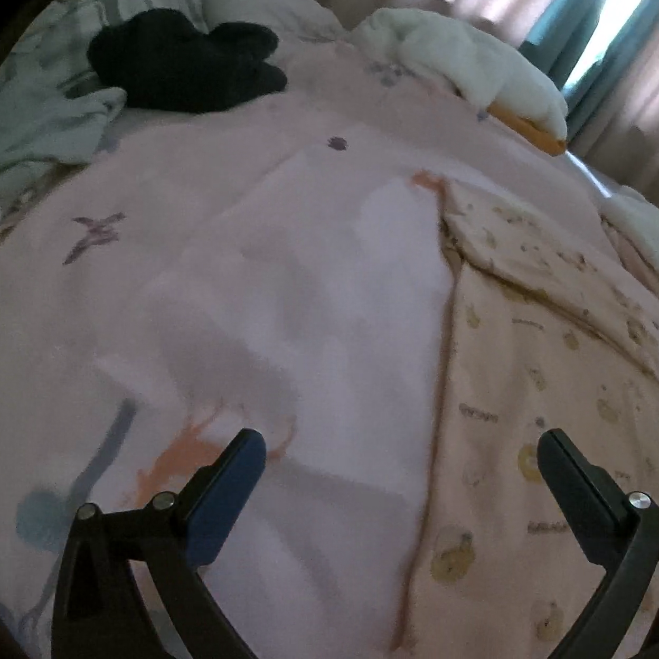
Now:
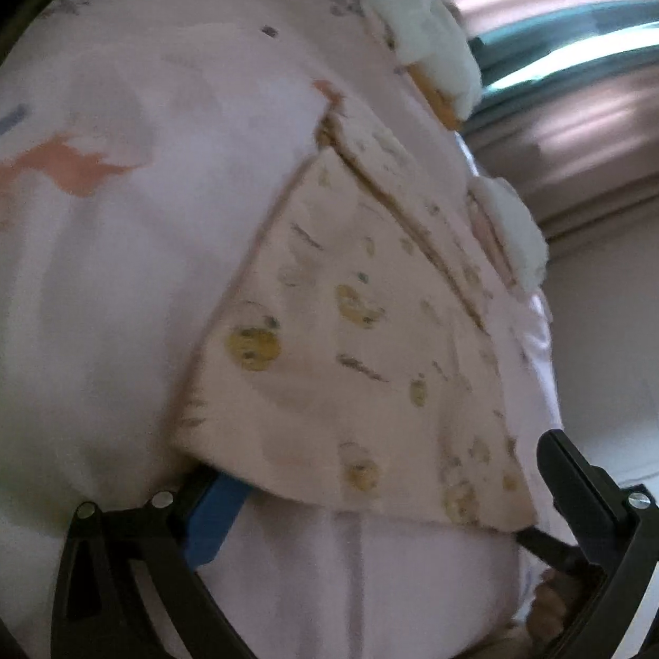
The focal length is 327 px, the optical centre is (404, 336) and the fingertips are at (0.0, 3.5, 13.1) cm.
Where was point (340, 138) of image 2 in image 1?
[469, 249]
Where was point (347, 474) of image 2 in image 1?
[535, 634]
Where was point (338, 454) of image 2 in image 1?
[529, 621]
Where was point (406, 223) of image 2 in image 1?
[563, 310]
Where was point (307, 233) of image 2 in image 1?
[477, 408]
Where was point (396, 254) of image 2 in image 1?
[563, 361]
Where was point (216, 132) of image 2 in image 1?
[341, 336]
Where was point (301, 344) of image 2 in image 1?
[493, 539]
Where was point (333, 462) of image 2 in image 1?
[525, 629]
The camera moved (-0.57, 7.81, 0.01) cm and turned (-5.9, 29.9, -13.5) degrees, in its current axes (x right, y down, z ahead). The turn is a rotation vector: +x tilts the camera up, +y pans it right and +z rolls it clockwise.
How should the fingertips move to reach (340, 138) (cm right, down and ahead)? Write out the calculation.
Match in image 1: (469, 249)
Lens distortion: too large to triangulate
Depth ~ 25.8 cm
Right of the camera ~ -5.9 cm
Down from the camera ~ -18.4 cm
From the fingertips = (right, down, depth) - fingertips = (-5.9, -18.4, 25.8) - (0.0, 3.5, 13.1) = (-5.9, -21.9, 12.7) cm
Between the fingers? no
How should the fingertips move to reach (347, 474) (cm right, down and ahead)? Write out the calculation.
Match in image 1: (535, 634)
Lens distortion: too large to triangulate
Depth ~ 12.0 cm
Right of the camera ~ -2.3 cm
Down from the camera ~ 5.5 cm
From the fingertips = (right, down, depth) - fingertips = (-2.3, 5.5, 12.0) - (0.0, 3.5, 13.1) = (-2.3, 2.0, -1.1) cm
Between the fingers? maybe
